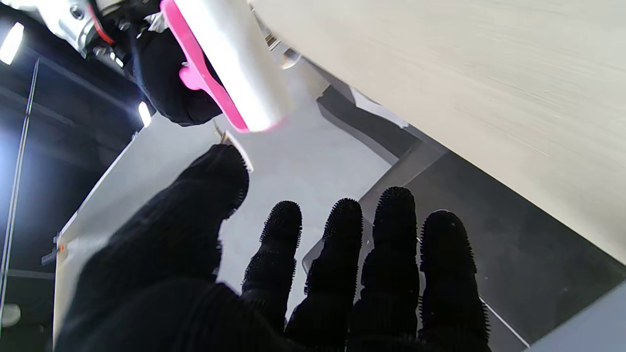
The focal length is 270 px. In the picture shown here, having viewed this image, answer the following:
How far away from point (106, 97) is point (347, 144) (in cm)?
634.0

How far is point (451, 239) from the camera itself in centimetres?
10.7

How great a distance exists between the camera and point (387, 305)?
0.320ft

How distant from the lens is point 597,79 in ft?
0.568

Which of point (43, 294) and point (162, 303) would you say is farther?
point (43, 294)

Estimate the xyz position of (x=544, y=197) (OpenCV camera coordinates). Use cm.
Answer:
(30.4, 1.8, 33.6)

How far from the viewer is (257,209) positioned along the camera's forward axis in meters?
0.705

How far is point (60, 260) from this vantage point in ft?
3.350

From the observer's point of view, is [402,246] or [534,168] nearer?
[402,246]

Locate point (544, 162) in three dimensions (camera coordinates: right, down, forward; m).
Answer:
(0.257, -0.023, 0.285)

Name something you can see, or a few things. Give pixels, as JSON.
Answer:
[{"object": "white roll", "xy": [235, 59]}]

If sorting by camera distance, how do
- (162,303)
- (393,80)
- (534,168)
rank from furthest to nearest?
(393,80) > (534,168) > (162,303)

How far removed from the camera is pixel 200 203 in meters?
0.069

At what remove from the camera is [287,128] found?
2.717ft

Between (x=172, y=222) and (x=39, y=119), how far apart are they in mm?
5204

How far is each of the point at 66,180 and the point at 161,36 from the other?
14.265 feet

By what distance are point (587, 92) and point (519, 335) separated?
1.183 feet

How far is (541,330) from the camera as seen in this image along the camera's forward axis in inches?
14.68
